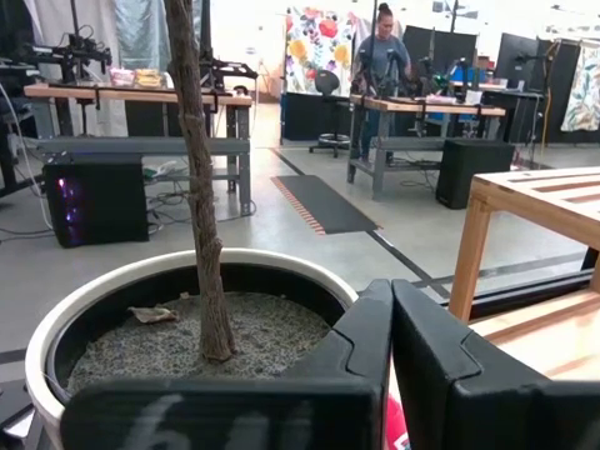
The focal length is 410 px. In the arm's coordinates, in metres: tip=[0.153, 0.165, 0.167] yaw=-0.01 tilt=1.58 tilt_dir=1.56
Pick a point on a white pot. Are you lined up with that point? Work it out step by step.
White pot: pixel (159, 264)
Going straight down, the gripper lands: below the image
Offset right in the image ~ -0.152 m
Offset up in the image ~ 0.175 m
Image right, in the arm's axes = (cos(yaw), sin(yaw)) = (cos(-0.01), sin(-0.01)) = (1.000, -0.010)
Image up, in the arm's axes = (-sin(yaw), cos(yaw)) = (0.010, 1.000)
Move = offset right * image right + offset up * image up = -0.152 * (1.000, -0.010) + 0.175 * (0.010, 1.000) = (-0.150, 0.177) m
New position = tip + move = (0.153, 0.165) + (-0.150, 0.177) = (0.003, 0.342) m
Length of the move = sqrt((-0.150)**2 + 0.177**2) = 0.232 m
Lined up (within 0.02 m)? 0.232 >= 0.02, so no
